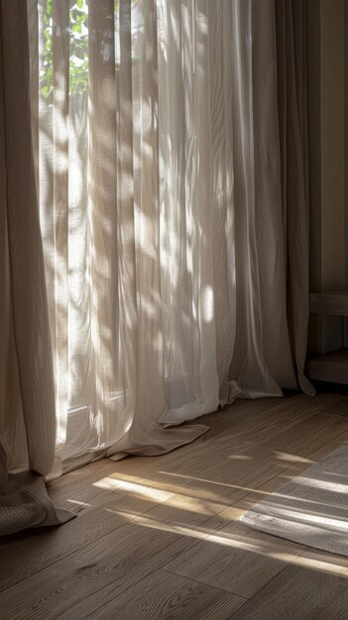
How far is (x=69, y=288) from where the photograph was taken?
2.47 meters

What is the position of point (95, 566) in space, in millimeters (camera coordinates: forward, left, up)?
(1753, 192, -628)

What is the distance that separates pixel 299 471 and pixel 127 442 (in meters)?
0.64

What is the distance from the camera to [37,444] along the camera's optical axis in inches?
85.0

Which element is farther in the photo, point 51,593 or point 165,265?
point 165,265

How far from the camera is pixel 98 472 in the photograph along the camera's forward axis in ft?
8.00

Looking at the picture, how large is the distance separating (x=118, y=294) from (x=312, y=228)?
1643 millimetres

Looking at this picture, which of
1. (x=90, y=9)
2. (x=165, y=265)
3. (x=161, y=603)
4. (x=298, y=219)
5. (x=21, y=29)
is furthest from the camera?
(x=298, y=219)

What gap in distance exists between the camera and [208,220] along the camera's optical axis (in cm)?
318

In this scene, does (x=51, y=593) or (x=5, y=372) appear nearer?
(x=51, y=593)

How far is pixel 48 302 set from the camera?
230cm

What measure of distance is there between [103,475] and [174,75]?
5.41ft

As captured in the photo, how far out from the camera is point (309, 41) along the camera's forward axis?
376cm

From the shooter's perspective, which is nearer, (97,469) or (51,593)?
(51,593)

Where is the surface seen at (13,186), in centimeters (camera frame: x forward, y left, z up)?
(206, 46, 36)

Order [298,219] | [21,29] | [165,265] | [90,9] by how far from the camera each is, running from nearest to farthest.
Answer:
[21,29] → [90,9] → [165,265] → [298,219]

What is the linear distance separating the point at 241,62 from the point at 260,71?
0.33 feet

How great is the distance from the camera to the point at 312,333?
3896 millimetres

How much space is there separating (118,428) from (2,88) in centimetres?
126

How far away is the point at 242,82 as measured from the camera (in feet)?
11.2

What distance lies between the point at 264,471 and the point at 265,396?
109 centimetres

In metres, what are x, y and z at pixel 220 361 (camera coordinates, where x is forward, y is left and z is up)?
(3.36, -0.22, -0.24)

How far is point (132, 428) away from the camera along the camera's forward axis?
266 cm
